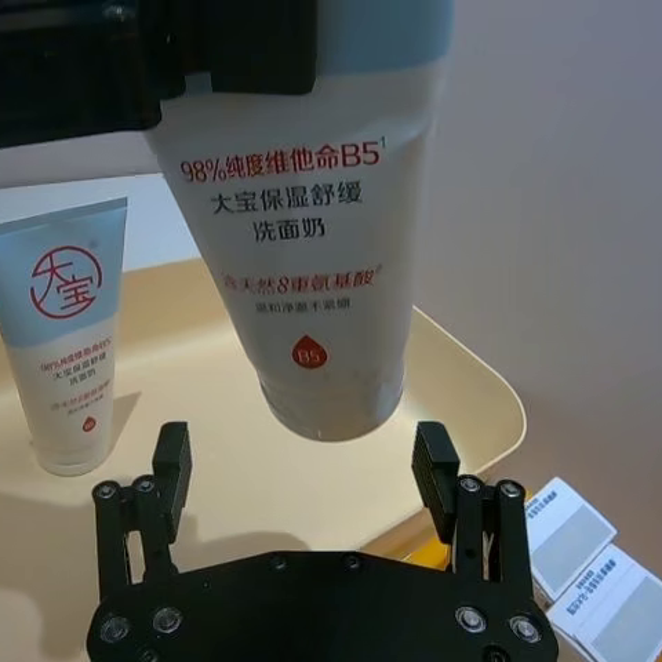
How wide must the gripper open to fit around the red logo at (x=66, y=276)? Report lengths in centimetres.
Approximately 3 centimetres.

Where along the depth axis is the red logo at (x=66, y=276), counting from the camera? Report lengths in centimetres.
Approximately 27 centimetres.

